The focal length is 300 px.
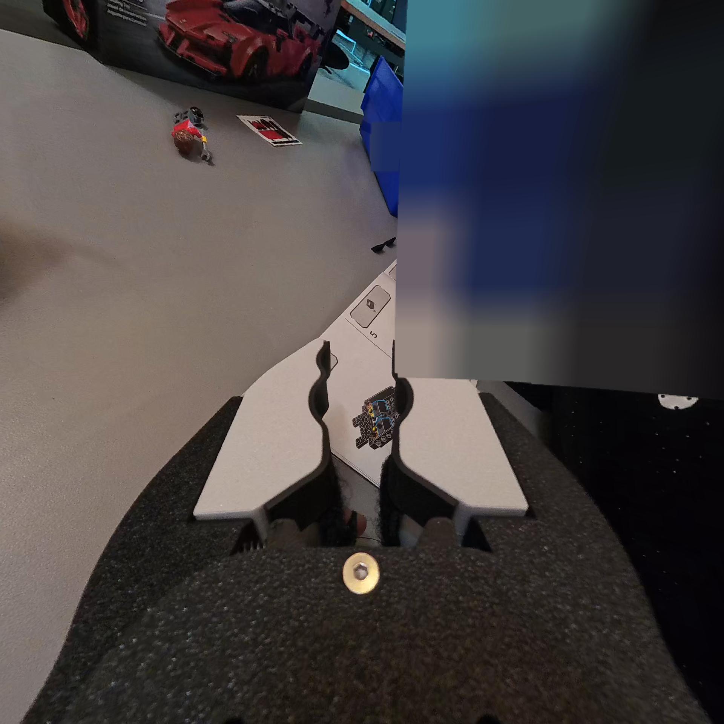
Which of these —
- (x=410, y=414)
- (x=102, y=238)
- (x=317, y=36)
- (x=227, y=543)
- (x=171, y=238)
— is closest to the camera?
(x=227, y=543)

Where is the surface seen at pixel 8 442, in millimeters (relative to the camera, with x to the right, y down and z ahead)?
(-124, 28, 107)

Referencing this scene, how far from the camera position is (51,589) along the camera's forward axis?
93 millimetres

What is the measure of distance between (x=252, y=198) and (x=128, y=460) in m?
0.235

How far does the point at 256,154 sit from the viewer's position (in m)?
0.319

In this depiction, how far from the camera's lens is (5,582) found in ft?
0.294

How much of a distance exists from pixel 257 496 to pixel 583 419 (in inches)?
11.84

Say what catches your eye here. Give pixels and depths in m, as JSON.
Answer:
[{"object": "white instruction sheet", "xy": [352, 344], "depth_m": 0.222}, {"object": "grey table", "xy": [157, 274], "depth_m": 0.176}, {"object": "small sticker sheet", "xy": [270, 130], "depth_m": 0.372}]

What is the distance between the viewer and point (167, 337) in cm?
15.7

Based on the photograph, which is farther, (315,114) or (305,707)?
(315,114)

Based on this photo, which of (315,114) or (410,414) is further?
(315,114)

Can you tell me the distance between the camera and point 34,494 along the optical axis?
0.337 ft

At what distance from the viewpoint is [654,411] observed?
0.213m

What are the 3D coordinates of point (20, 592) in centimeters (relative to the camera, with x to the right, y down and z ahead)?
(-10.1, 6.8, 9.0)

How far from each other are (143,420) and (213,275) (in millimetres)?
104

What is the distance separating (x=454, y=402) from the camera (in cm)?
9.1

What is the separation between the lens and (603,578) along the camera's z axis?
0.171ft

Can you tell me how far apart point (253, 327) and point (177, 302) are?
0.043m
